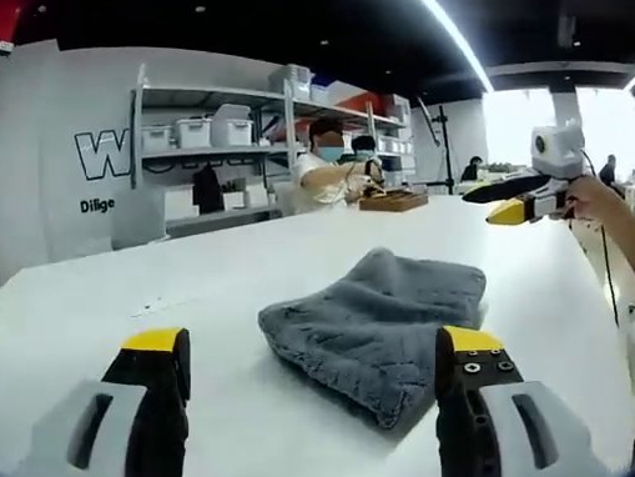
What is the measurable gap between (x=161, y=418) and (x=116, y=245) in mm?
1972

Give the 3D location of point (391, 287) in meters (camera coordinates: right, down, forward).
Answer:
(0.084, 0.057, 0.291)

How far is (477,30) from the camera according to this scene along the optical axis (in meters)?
2.275

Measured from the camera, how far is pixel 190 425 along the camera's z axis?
0.499 feet

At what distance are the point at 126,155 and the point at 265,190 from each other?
1.580m

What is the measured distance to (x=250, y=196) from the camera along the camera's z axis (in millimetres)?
2709

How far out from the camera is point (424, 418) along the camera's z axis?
0.152 meters

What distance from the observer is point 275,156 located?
3205 mm

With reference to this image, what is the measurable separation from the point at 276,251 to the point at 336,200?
901mm

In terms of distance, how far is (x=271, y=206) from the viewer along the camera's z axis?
2.658 m

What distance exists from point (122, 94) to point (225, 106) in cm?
120.0

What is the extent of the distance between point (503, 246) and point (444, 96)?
5610 millimetres

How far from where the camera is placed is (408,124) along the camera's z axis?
4.539 metres

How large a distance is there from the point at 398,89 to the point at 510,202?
17.673 ft

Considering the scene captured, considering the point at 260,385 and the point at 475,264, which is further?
the point at 475,264

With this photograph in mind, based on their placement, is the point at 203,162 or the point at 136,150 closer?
the point at 136,150

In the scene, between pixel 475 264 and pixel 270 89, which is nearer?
pixel 475 264

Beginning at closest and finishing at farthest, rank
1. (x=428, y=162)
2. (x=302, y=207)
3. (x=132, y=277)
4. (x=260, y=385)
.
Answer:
(x=260, y=385), (x=132, y=277), (x=302, y=207), (x=428, y=162)

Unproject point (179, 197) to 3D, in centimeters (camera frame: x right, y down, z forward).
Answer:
(-129.2, -35.9, 220.1)

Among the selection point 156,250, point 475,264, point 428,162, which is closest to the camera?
point 475,264

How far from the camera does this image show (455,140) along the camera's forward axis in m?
4.805

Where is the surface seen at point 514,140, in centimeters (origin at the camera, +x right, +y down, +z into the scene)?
(391.3, -181.3, 384.5)

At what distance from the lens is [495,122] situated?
407.1cm
